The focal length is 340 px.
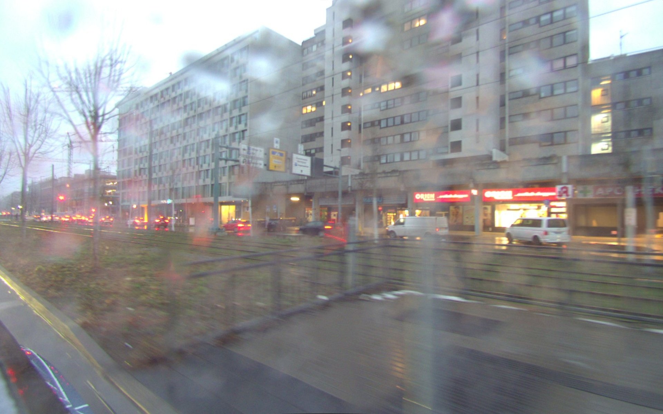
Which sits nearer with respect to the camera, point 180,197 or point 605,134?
point 605,134

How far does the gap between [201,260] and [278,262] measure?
7.80 ft

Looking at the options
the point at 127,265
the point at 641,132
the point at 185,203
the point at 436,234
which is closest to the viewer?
the point at 127,265

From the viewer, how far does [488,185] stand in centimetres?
3544

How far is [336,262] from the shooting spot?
10958mm

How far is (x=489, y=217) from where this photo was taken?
37799 mm

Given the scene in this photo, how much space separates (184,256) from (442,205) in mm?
34767

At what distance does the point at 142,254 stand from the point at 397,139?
45.3 metres

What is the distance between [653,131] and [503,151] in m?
33.5

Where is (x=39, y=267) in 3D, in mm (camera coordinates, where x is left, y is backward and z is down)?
(6816, -8193, 1432)

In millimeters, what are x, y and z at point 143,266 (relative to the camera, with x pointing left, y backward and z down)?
(4991, -9425, 1603)

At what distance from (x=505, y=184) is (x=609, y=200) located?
853cm

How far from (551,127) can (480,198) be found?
14546 mm

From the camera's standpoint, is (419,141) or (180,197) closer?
(419,141)

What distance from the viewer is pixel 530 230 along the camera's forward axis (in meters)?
24.4

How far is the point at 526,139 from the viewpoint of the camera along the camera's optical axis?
135ft

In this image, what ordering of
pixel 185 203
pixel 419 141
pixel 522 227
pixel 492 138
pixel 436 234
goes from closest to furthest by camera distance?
1. pixel 522 227
2. pixel 436 234
3. pixel 492 138
4. pixel 419 141
5. pixel 185 203

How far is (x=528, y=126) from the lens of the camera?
4076 cm

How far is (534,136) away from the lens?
40.4 meters

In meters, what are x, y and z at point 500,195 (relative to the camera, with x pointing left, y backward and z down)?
(-16.14, -31.92, -0.97)

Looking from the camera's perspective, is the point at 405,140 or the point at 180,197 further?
the point at 180,197

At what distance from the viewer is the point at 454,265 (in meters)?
10.6

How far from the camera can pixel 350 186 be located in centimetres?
4143
